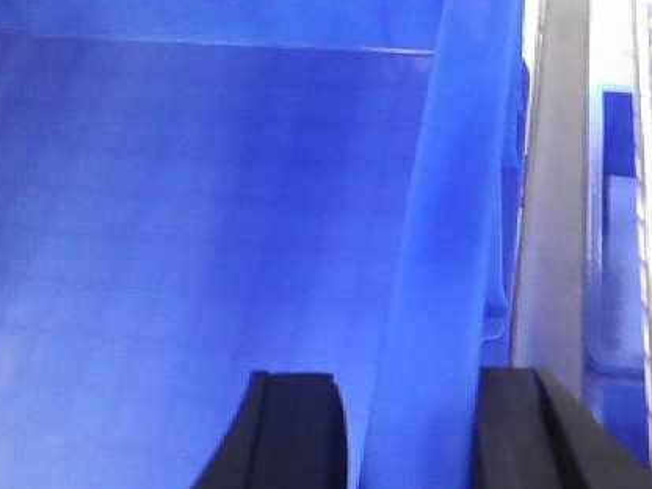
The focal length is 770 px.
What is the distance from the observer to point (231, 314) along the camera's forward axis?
1.020 ft

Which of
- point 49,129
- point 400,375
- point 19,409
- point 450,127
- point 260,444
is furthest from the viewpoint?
point 49,129

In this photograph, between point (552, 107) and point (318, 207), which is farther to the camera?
point (552, 107)

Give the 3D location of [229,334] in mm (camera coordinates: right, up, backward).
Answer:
(-37, -35, -306)

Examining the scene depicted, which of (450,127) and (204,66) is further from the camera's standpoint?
(204,66)

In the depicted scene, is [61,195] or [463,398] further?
[61,195]

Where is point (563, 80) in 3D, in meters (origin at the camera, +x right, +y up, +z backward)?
(0.147, 0.102, -0.467)

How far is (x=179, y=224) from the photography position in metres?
0.34

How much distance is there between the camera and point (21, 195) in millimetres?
361

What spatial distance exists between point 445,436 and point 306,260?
215 mm

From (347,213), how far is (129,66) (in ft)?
0.47

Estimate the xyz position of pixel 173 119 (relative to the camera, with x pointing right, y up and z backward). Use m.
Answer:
(-0.071, 0.058, -0.366)

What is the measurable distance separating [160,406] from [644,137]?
379mm

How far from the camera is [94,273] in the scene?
332 mm

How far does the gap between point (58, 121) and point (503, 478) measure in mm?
332

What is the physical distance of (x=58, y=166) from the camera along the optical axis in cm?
36.4

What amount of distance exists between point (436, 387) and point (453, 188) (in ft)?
0.16

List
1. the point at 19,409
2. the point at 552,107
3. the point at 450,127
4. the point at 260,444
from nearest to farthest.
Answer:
the point at 260,444, the point at 450,127, the point at 19,409, the point at 552,107

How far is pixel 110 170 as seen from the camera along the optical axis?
35.8 cm

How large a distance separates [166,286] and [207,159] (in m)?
0.06

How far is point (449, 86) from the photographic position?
16.9 cm

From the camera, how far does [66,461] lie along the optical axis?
11.41 inches

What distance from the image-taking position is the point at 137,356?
308mm
